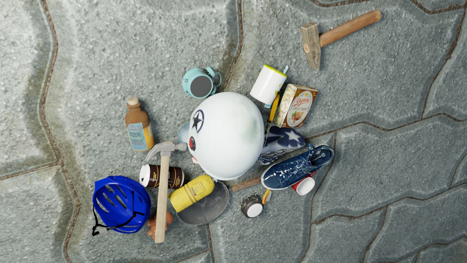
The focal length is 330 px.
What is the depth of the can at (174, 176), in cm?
107.8
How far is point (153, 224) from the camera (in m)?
1.143
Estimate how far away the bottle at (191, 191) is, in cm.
111.4
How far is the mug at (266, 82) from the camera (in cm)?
107.3
